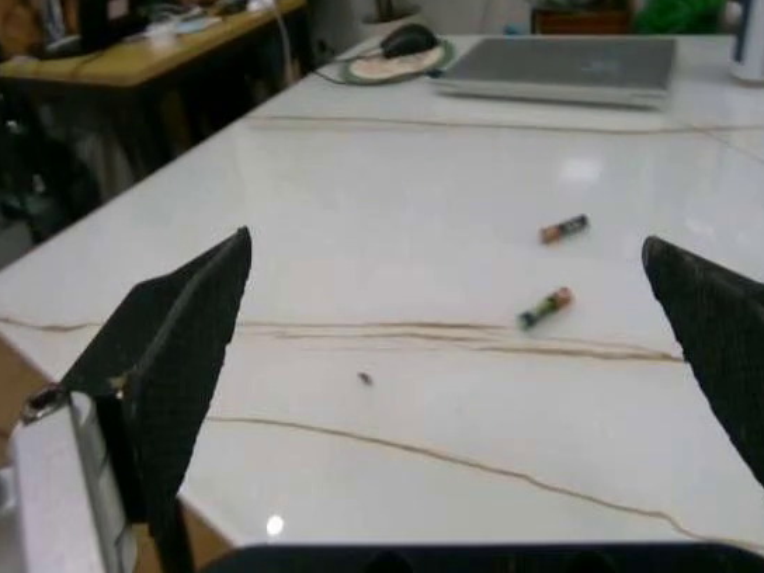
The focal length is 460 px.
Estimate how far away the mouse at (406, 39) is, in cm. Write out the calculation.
Real size ≈ 10.1 cm
Opposite edges: (380, 45), (434, 34)
Size in the image = √((434 − 380)² + (45 − 34)²) = 55 px
Distance from the camera = focal length × real size / size in the image = 460 × 10.1 / 55 = 84.5 cm
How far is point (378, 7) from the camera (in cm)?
251.0
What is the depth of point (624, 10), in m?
1.89
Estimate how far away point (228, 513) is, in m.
0.26
